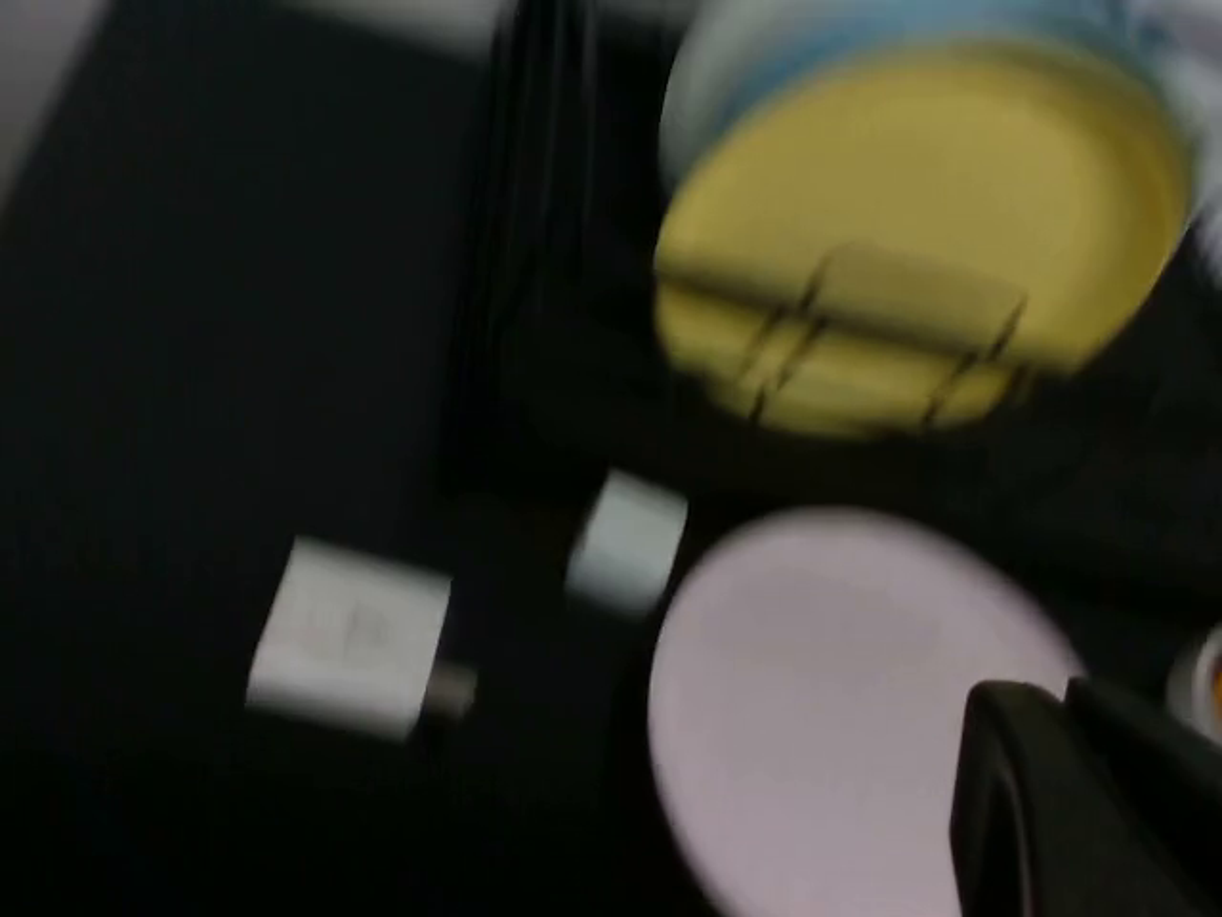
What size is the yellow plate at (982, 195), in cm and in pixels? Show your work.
Real size ≈ 20.0 cm
Opposite edges: (658, 268), (1186, 209)
Size in pixels = √((1186 − 658)² + (268 − 209)²) = 531 px
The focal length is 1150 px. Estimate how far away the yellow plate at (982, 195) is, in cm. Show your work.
Depth = focal length × real size ÷ size in pixels = 1150 × 20.0 ÷ 531 = 43.3 cm
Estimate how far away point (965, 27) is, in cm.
39.7
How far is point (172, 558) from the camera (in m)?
0.38
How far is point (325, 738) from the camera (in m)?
0.36
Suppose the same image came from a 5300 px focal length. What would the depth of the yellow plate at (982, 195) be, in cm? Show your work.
Depth = focal length × real size ÷ size in pixels = 5300 × 20.0 ÷ 531 = 199.6 cm
